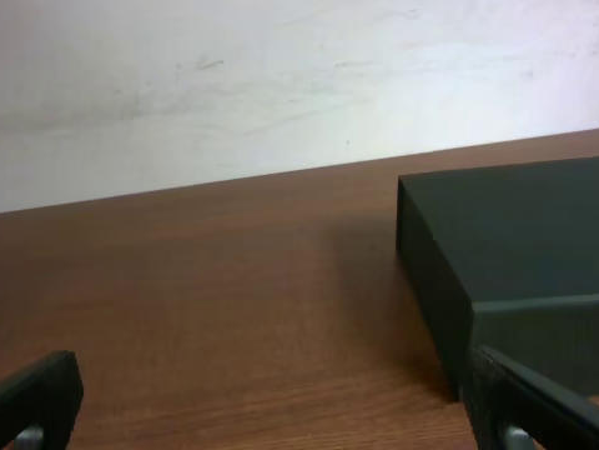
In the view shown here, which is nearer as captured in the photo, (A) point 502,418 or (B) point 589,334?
(A) point 502,418

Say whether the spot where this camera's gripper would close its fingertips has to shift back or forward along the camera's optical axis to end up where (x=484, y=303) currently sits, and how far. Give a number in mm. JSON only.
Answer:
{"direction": "forward", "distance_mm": 137}

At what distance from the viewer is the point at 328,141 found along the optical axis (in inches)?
24.25

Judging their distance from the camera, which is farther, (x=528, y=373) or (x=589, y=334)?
(x=589, y=334)

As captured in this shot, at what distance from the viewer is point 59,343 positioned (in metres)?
0.347

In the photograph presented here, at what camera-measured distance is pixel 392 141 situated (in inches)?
24.74

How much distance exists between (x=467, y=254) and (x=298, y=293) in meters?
0.162

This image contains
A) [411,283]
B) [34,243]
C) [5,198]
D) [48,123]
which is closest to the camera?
[411,283]

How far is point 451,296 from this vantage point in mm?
268

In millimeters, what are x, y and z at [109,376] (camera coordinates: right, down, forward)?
(-151, 121, 312)

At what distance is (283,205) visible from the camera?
53.5 cm

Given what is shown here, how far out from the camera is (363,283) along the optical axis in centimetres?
38.6

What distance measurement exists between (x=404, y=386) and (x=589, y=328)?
0.116 metres

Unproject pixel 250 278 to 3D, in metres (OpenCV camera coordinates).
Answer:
(-0.050, 0.053, 0.406)

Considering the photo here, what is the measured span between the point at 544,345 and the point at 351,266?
190mm

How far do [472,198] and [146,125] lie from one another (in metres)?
0.445

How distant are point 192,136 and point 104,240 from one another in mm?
195

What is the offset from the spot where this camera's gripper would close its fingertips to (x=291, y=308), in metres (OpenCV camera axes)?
(-0.001, 0.041, 0.270)

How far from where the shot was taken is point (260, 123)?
58.8cm

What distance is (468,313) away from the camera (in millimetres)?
239

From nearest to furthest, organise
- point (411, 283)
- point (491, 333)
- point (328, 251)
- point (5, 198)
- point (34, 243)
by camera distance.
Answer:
point (491, 333), point (411, 283), point (328, 251), point (34, 243), point (5, 198)

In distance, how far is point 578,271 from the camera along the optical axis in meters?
0.247

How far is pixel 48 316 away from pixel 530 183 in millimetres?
456

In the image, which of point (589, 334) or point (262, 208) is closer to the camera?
point (589, 334)

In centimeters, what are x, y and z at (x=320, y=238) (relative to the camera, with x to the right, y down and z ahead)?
(2.2, 1.5, 46.0)

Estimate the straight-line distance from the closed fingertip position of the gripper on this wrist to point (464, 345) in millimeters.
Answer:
190

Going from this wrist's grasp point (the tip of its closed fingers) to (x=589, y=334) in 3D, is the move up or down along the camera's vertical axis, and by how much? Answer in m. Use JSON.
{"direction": "down", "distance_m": 0.029}
